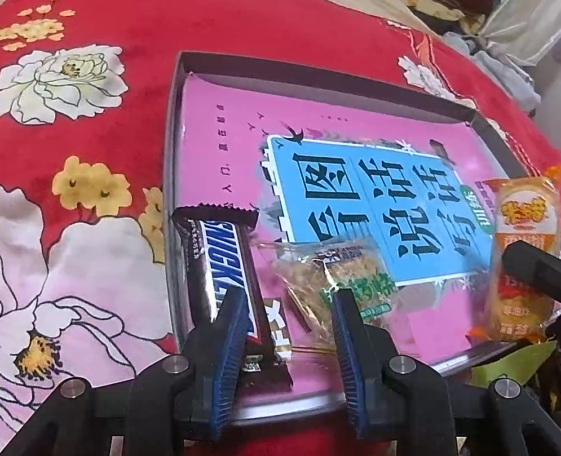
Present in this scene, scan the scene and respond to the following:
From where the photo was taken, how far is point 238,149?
210 mm

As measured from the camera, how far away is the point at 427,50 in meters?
0.502

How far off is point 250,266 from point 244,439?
7.2cm

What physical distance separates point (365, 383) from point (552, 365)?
175 millimetres

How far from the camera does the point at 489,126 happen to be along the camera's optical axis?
301mm

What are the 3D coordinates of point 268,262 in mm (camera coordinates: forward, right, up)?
(168, -6, -17)

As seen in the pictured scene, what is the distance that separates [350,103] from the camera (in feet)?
0.911

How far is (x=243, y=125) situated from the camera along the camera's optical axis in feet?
0.733

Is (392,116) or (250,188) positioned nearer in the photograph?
(250,188)

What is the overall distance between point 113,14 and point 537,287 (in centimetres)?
40.1

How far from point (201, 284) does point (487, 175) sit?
281 mm

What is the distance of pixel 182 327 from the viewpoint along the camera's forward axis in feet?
0.376

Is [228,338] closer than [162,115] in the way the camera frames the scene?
Yes

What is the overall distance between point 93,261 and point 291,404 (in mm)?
104

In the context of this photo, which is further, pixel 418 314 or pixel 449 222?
pixel 449 222

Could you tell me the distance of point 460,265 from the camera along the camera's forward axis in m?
0.206

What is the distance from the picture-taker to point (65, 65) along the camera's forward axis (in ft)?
0.625

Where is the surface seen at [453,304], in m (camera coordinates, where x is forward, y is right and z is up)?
(0.186, 0.102, -0.047)

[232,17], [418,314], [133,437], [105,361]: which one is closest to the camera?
[133,437]

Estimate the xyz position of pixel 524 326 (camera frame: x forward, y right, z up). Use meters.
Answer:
(0.145, 0.128, -0.054)

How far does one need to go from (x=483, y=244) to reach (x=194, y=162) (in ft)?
0.685

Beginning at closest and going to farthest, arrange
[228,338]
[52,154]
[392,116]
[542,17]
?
[228,338]
[52,154]
[392,116]
[542,17]

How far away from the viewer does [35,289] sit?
13.2 cm
